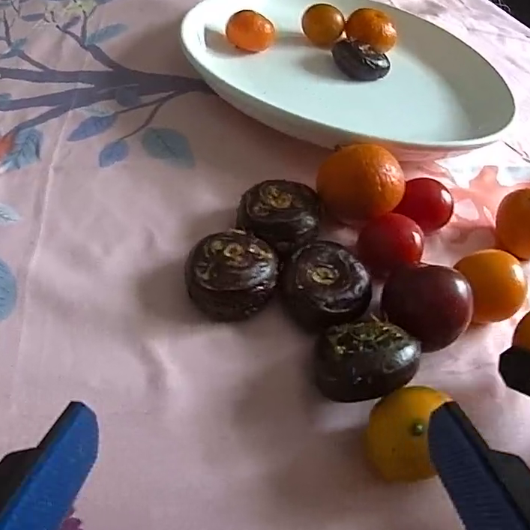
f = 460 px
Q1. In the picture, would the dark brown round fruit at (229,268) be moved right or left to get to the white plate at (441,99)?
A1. Right

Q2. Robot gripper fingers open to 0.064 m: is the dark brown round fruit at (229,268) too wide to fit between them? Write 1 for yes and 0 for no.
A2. 0

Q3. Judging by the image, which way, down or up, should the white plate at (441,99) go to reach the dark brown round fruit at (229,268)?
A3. Down

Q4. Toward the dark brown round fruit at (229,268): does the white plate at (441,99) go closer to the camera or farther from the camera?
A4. Closer

